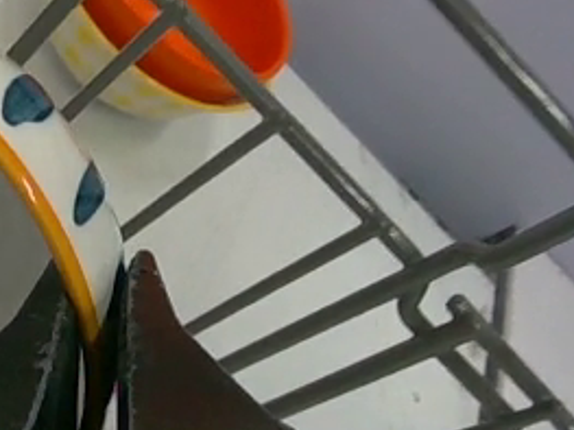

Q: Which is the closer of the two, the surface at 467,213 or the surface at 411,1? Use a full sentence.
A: Looking at the surface at 467,213 and the surface at 411,1, what sits nearer the lens is the surface at 411,1.
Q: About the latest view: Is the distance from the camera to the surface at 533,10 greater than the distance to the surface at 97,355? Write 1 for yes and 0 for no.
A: 1
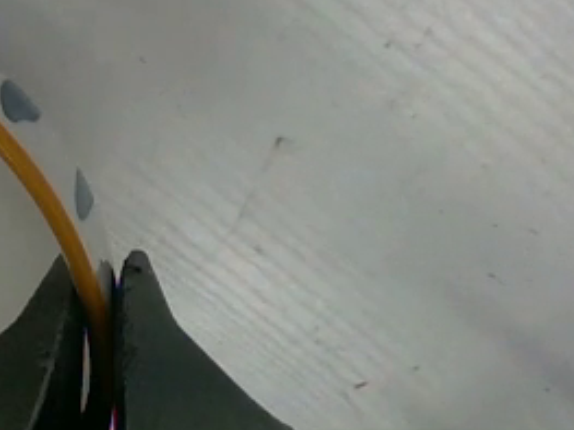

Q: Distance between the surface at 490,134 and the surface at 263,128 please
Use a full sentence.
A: The direct distance between the surface at 490,134 and the surface at 263,128 works out to 5.1 cm.
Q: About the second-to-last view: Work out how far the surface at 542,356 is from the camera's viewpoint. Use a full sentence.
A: The camera is separated from the surface at 542,356 by 56.4 cm.
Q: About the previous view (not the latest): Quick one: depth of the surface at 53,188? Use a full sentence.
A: Along the camera's viewing axis, the surface at 53,188 is 11.8 cm out.
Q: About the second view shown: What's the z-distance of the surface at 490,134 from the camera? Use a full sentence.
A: The surface at 490,134 sits 20.2 cm from the camera.
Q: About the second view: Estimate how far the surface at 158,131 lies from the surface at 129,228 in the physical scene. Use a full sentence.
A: Between the surface at 129,228 and the surface at 158,131, the distance is 2.5 cm.
